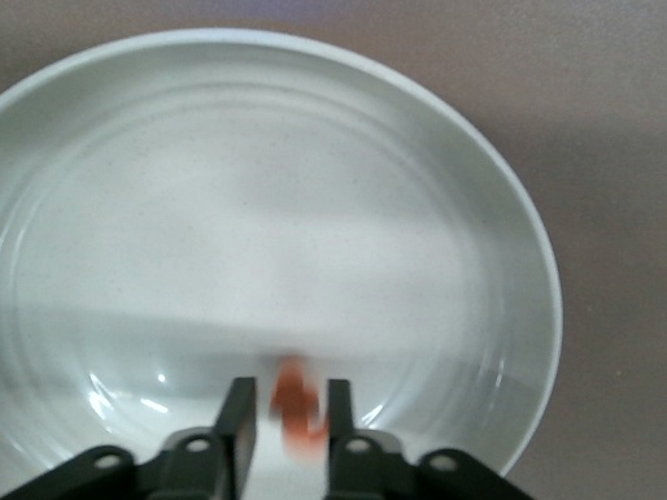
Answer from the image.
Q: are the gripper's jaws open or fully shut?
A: they're open, with a gap between them.
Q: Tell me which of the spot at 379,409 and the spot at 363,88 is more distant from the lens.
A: spot at 379,409
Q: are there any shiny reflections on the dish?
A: yes, there are a few bright glints near the bottom of it.
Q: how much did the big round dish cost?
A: can't tell from the photo
